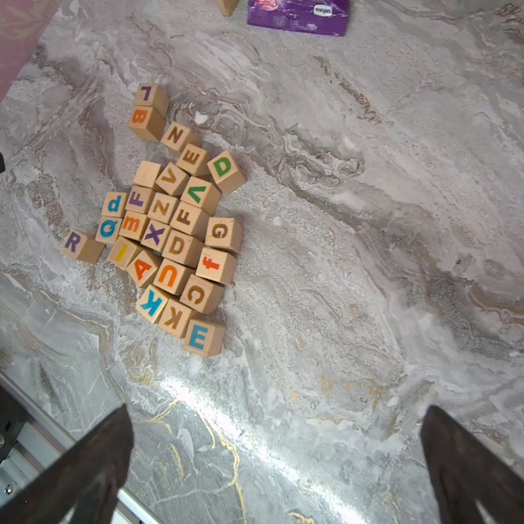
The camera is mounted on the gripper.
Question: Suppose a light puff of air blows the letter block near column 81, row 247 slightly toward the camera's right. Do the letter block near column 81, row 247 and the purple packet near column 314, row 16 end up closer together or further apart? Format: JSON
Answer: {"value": "closer together"}

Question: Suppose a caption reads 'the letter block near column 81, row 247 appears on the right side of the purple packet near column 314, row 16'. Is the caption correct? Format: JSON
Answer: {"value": "no"}

